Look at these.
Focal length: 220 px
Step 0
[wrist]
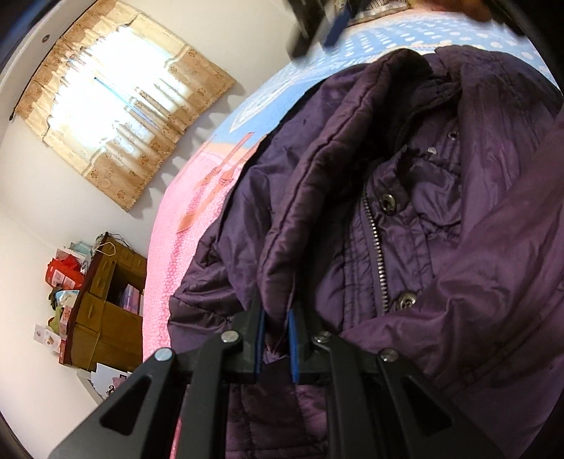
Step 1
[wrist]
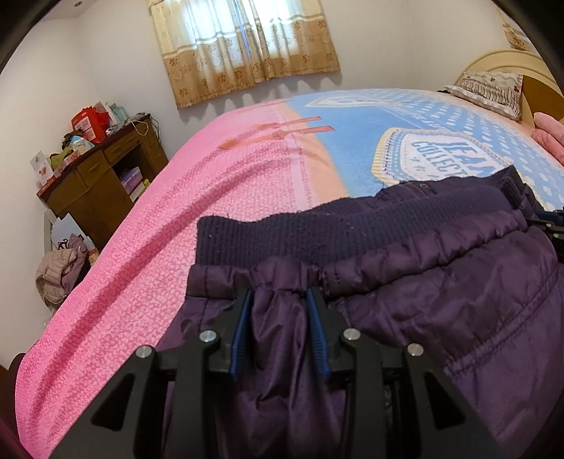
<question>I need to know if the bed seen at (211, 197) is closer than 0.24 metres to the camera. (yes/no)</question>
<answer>No</answer>
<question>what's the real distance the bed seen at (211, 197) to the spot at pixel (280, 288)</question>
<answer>0.228 metres</answer>
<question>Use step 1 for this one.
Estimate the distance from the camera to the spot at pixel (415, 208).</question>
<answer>0.148 metres</answer>
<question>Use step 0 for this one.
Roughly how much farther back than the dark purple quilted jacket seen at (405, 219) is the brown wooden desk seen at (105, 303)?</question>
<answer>0.941 metres</answer>
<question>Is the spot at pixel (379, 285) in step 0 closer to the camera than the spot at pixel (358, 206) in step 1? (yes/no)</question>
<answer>Yes</answer>
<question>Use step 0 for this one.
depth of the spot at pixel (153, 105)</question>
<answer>1.302 metres</answer>
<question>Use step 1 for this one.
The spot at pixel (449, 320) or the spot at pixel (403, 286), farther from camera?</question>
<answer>The spot at pixel (403, 286)</answer>
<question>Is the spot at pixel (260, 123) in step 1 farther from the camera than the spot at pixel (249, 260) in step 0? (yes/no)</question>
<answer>Yes</answer>
